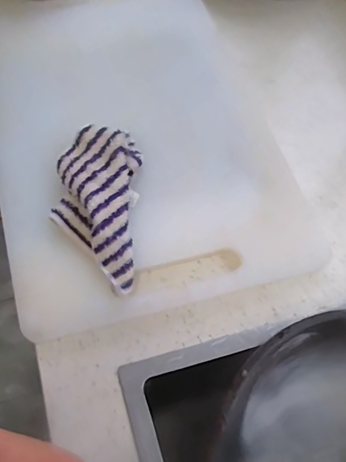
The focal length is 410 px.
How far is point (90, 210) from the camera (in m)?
0.43
